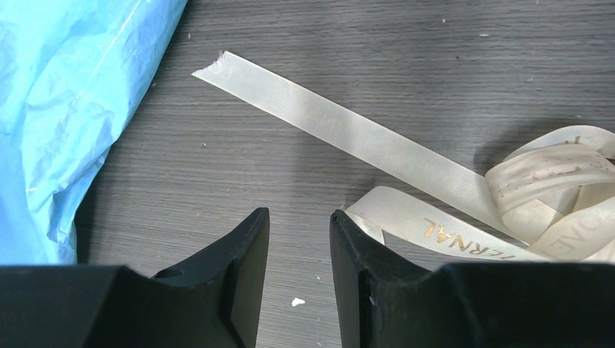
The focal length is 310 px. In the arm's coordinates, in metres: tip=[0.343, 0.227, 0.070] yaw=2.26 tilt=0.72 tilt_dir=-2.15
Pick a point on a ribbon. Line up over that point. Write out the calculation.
Ribbon: at (543, 215)
Going straight down, the gripper lands at: (321, 189)
Gap right in the image: about 0.127 m
Gap up in the image: about -0.009 m
Image right, in the arm's axes = (cos(yaw), sin(yaw)) = (cos(2.26), sin(2.26)) = (-0.636, 0.772)
Image up, in the arm's axes = (-sin(yaw), cos(yaw)) = (-0.772, -0.636)
Move = gap right * image right + gap up * image up = 0.127 * (-0.636, 0.772) + (-0.009) * (-0.772, -0.636) = (-0.074, 0.104) m
New position = tip + move = (0.343, 0.227) + (-0.074, 0.104) = (0.269, 0.331) m
Length of the move = sqrt((-0.074)^2 + 0.104^2) = 0.128 m
Lined up to begin with (within 0.02 m)? 0.128 >= 0.02, so no
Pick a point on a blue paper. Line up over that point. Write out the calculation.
Blue paper: at (84, 46)
Going straight down, the gripper lands at: (321, 189)
Gap right in the image: about -0.125 m
Gap up in the image: about 0.085 m
Image right, in the arm's axes = (cos(yaw), sin(yaw)) = (cos(2.26), sin(2.26)) = (-0.636, 0.772)
Image up, in the arm's axes = (-sin(yaw), cos(yaw)) = (-0.772, -0.636)
Move = gap right * image right + gap up * image up = -0.125 * (-0.636, 0.772) + 0.085 * (-0.772, -0.636) = (0.014, -0.151) m
New position = tip + move = (0.343, 0.227) + (0.014, -0.151) = (0.357, 0.076) m
Length of the move = sqrt(0.014^2 + (-0.151)^2) = 0.152 m
Lined up to begin with (within 0.02 m)? 0.152 >= 0.02, so no
